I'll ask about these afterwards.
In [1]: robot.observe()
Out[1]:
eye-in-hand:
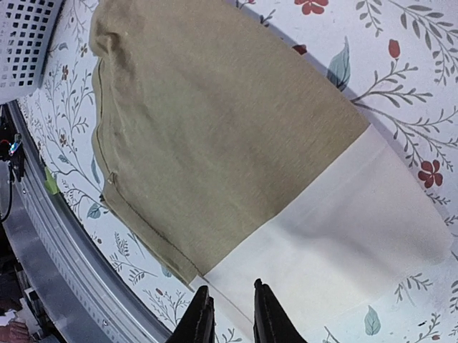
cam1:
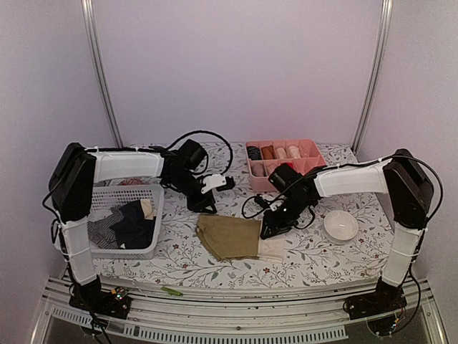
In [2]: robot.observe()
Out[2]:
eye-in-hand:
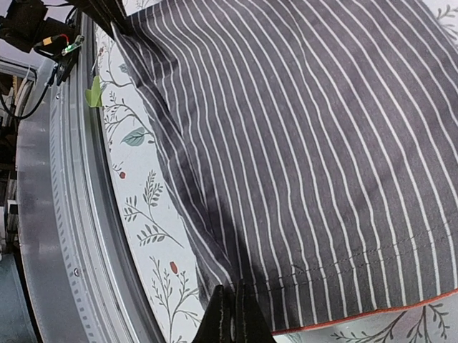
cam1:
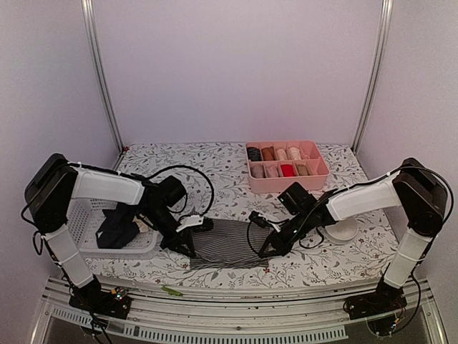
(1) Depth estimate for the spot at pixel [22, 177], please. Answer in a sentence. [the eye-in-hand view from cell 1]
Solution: The estimated depth of the spot at pixel [22, 177] from the camera is 0.338m.
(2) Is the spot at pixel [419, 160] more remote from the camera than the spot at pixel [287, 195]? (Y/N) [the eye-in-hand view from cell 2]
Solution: N
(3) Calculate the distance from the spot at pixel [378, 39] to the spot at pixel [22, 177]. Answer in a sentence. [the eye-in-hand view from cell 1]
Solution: The actual distance between the spot at pixel [378, 39] and the spot at pixel [22, 177] is close to 0.523m.
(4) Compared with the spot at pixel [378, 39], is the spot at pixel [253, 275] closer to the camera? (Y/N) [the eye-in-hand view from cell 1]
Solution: N
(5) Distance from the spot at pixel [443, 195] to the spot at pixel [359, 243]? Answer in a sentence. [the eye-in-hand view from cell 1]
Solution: The segment joining the spot at pixel [359, 243] and the spot at pixel [443, 195] has a length of 0.051m.
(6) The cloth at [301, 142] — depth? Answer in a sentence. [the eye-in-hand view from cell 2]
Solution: The cloth at [301, 142] appears at a camera distance of 0.107m.
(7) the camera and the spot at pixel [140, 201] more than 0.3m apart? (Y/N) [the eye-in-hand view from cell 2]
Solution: N
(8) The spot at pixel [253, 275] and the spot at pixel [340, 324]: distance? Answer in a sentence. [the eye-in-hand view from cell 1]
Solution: The spot at pixel [253, 275] and the spot at pixel [340, 324] are 0.067m apart.
